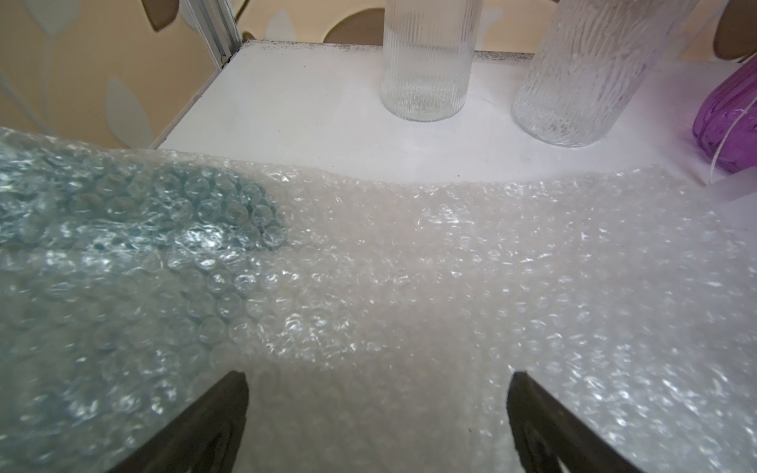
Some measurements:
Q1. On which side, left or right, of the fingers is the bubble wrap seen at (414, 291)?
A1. right

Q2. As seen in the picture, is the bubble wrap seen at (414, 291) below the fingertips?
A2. no

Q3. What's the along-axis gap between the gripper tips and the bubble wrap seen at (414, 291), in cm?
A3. 6.7

